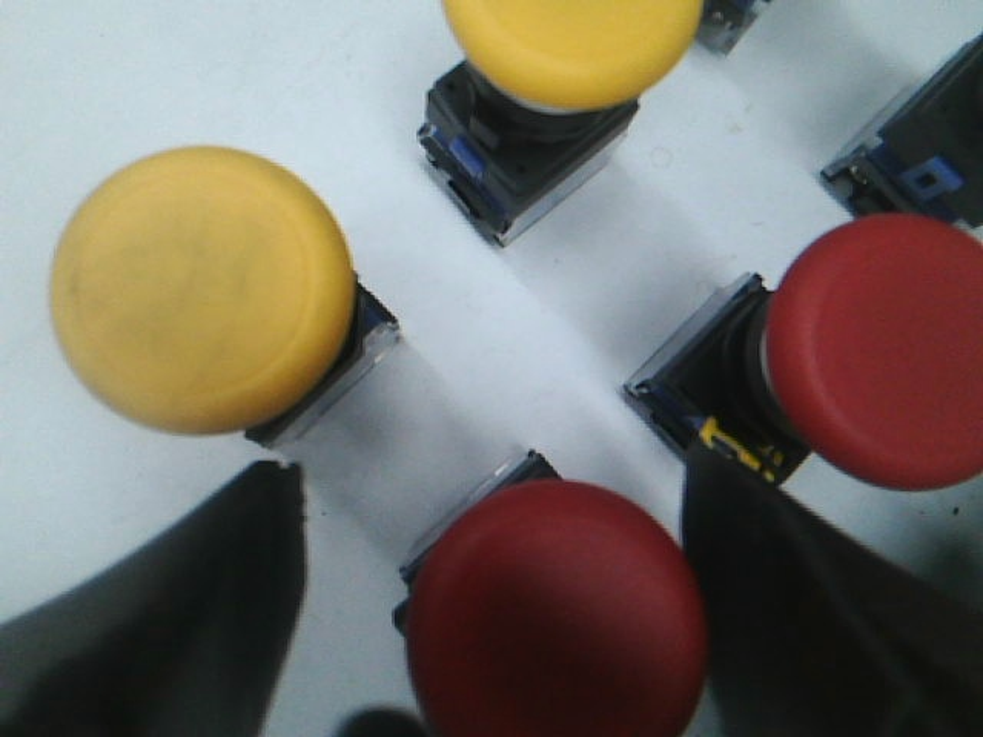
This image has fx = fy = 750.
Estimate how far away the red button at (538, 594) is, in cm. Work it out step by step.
Real size ≈ 3.7 cm
Edges: (409, 594), (698, 594)
Size in the image = 698 - 409 = 289 px
Depth = focal length × real size / size in the image = 750 × 3.7 / 289 = 9.6 cm
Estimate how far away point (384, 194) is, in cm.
17.6
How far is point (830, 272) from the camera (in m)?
0.103
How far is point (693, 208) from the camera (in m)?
0.182
